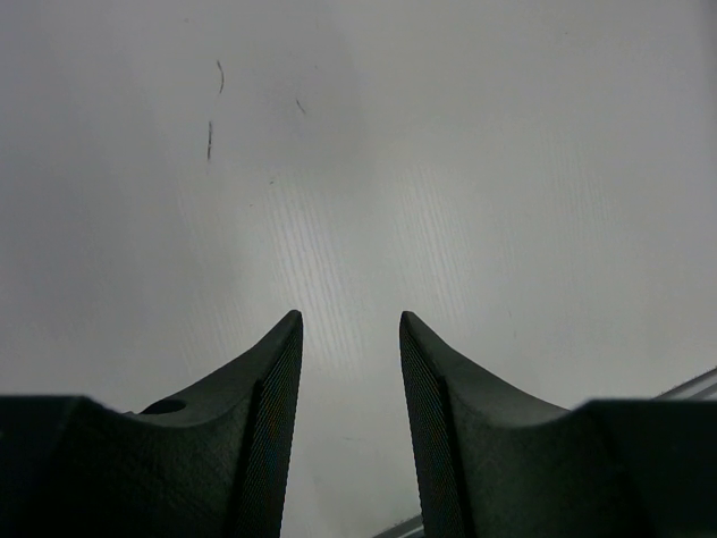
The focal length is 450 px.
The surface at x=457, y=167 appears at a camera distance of 346 mm.
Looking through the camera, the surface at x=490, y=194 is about 359 mm away.
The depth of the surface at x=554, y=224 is 383 mm.
